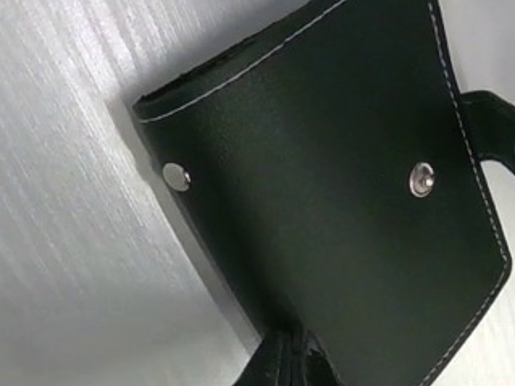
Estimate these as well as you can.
Q: Suppose the lens faces north horizontally: is the silver snap stud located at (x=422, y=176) more to the west or east of the image centre? Format: JSON
A: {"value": "east"}
Q: Does hugging the right side of the frame give less or more clearance from the silver snap stud than hugging the left side? Format: JSON
A: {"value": "less"}
